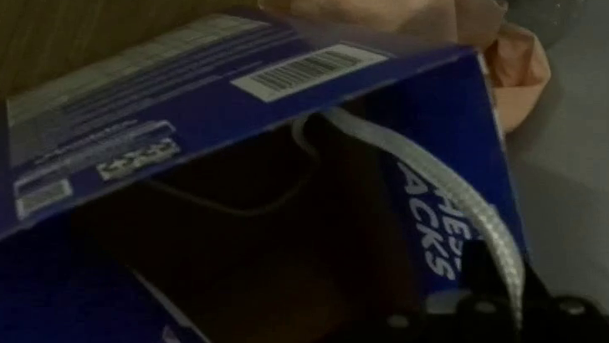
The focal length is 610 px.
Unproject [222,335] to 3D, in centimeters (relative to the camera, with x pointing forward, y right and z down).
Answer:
(43.7, -5.6, 11.5)

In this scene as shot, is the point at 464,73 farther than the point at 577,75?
No

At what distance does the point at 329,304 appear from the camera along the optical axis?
45.8 centimetres

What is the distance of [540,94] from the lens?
0.431 metres

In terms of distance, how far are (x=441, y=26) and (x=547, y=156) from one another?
0.117 meters

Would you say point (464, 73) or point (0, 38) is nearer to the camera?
point (464, 73)

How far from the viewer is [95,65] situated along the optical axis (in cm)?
37.7

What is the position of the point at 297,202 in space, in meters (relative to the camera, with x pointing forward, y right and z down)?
(0.466, -0.004, 0.023)

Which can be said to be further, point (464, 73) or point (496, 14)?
point (496, 14)

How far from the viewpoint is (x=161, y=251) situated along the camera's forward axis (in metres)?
0.428

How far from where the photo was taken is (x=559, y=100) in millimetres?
418

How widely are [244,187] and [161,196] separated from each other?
0.058 m

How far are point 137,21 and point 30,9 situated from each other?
5.7cm

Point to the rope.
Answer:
(463,193)

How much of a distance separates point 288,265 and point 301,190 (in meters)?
0.058

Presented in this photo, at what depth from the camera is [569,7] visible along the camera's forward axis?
442mm

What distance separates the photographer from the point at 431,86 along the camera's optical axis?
0.252 metres

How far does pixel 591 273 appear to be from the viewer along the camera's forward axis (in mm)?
351
